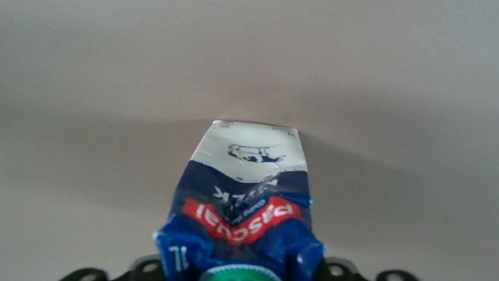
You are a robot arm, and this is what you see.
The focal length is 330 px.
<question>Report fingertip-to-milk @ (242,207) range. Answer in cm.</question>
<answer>Something like 2.9 cm.</answer>
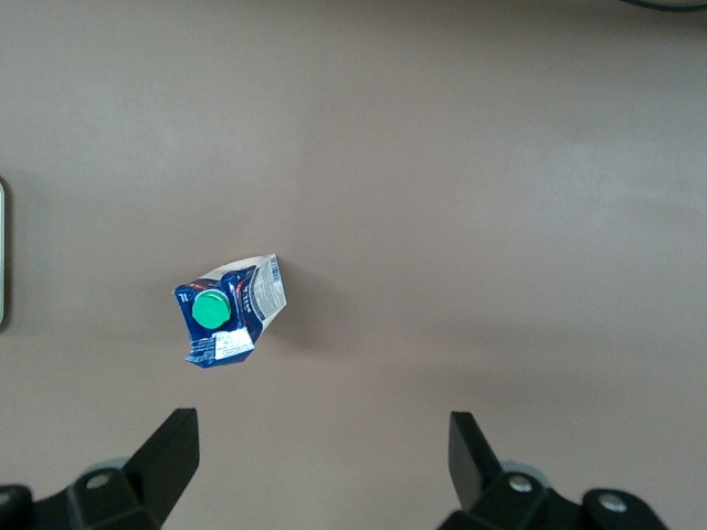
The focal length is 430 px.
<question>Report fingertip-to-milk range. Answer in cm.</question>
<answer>Something like 23.7 cm.</answer>
